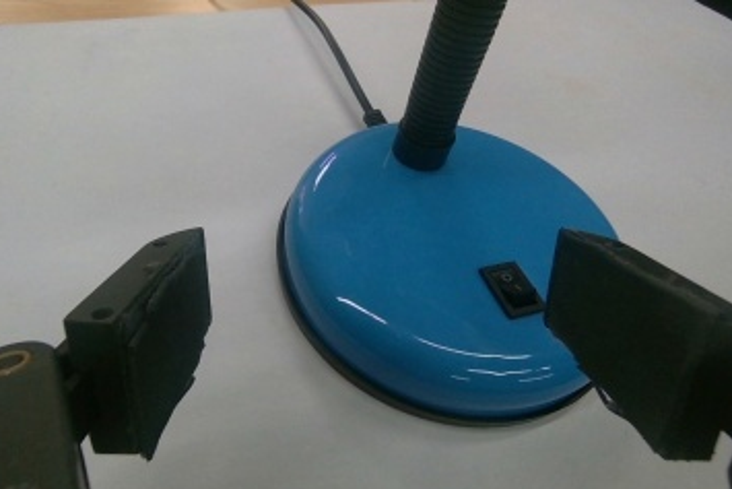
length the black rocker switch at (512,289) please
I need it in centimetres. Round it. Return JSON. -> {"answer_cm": 2}
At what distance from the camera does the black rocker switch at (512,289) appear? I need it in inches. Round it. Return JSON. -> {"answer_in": 6}
